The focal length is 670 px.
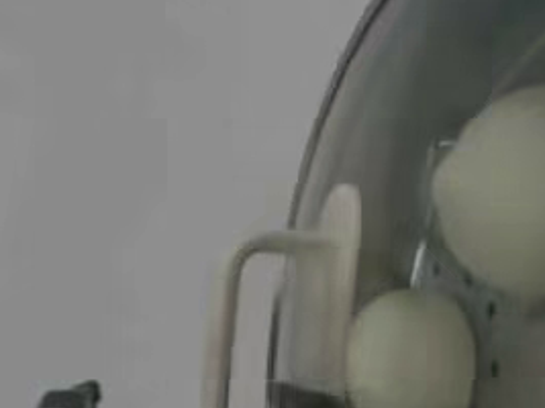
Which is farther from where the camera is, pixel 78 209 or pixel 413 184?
pixel 78 209

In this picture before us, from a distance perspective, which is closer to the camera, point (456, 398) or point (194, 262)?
point (456, 398)

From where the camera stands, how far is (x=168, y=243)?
56.9 cm

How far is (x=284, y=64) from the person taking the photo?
1.939 ft

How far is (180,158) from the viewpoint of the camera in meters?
0.575

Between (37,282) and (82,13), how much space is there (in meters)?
0.231

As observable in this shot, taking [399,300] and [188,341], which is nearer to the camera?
[399,300]

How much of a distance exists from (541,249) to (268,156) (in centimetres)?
35.2

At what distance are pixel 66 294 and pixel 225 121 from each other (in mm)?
201

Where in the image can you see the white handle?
[223, 331]

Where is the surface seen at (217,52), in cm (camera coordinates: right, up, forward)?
(-4.9, 13.0, 58.2)

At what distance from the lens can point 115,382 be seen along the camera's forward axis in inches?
21.73

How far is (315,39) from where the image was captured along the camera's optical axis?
59.5cm

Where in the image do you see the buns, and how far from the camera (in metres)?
[533,188], 0.255 metres

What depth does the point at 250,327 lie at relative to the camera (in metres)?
0.581

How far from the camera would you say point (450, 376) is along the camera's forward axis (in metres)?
0.317

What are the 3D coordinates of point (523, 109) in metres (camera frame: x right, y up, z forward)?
(0.091, 0.035, 0.267)

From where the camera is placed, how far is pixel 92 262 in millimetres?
555

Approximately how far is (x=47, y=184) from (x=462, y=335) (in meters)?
0.365
